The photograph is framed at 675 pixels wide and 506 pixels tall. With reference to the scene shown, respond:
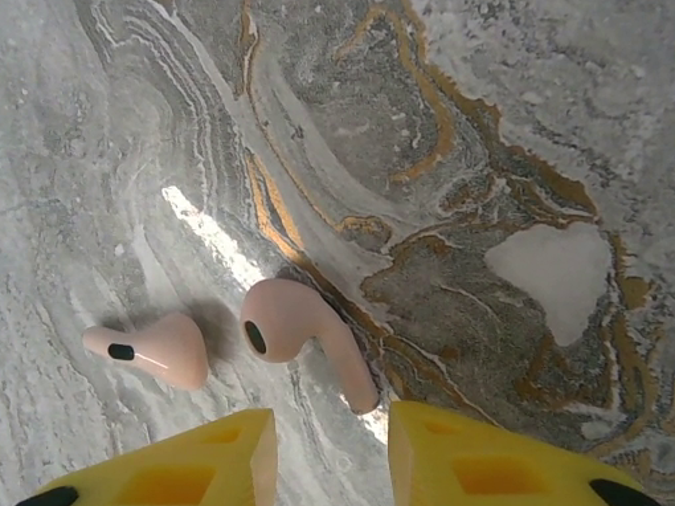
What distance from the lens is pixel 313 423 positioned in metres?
0.111

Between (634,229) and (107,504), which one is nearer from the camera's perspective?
(107,504)

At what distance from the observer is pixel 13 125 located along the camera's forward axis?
0.376ft

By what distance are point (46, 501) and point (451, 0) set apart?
92 mm

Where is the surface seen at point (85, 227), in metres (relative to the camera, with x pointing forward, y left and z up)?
(0.116, 0.057, 0.006)

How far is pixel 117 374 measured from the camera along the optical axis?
12.3 cm

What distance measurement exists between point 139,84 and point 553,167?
81mm

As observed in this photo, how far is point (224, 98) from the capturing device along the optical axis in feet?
0.324

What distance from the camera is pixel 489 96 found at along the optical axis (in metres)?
0.085

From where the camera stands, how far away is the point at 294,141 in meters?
0.097

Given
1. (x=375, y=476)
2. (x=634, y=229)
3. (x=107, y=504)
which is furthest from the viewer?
(x=375, y=476)

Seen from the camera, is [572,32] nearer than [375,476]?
Yes

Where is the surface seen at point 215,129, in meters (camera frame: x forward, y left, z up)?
(0.101, 0.024, 0.025)

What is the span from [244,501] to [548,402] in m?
0.058

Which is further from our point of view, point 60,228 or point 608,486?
point 60,228

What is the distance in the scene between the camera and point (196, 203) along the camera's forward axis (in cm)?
10.6

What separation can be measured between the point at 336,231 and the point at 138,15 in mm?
58

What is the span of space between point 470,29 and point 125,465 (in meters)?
0.084

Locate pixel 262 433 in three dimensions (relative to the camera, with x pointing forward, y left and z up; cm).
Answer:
(8.1, 1.2, -2.8)

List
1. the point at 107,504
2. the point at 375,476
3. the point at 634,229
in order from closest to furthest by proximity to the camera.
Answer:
the point at 107,504, the point at 634,229, the point at 375,476

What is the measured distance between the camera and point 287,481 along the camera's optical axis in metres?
0.116

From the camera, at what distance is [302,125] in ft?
0.314

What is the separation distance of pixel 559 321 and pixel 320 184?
4.9 cm
